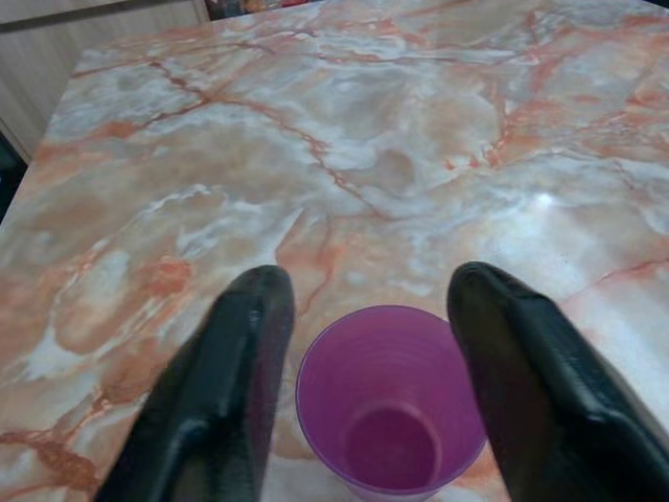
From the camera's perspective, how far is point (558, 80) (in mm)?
485

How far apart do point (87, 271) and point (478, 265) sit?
33.7 cm

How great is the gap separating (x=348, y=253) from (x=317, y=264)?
0.026 metres

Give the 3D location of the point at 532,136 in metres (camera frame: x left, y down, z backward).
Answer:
(-0.189, -0.111, -0.411)

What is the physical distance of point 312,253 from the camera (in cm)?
33.0

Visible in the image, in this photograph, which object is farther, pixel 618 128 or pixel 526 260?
pixel 618 128

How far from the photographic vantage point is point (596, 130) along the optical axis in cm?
40.8

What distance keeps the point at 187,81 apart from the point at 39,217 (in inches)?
11.20

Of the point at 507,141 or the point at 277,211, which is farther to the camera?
the point at 507,141

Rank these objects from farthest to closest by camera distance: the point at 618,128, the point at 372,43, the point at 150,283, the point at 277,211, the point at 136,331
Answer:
the point at 372,43, the point at 618,128, the point at 277,211, the point at 150,283, the point at 136,331

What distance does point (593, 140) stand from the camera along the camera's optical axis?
398 millimetres

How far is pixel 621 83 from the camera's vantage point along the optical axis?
46.7 centimetres

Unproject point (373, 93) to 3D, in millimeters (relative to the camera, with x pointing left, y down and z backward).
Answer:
(-42, -186, -503)

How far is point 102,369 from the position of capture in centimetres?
27.5

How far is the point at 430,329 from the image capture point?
0.598ft

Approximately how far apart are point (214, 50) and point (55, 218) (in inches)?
15.31

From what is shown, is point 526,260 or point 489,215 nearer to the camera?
point 526,260

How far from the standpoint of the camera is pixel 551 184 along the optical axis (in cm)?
35.9

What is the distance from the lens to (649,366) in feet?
0.796

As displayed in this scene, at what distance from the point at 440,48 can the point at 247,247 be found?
421 millimetres

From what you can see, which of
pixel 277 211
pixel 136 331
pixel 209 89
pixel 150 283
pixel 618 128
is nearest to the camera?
pixel 136 331

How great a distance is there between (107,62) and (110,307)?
1.744 feet

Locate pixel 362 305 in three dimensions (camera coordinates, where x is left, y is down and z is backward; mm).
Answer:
(-17, 38, -291)
